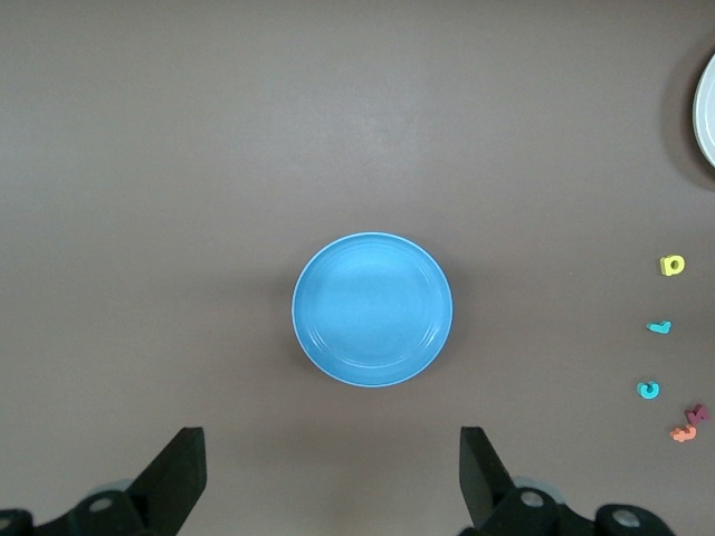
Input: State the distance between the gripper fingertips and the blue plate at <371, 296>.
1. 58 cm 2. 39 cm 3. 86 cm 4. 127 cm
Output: 2.
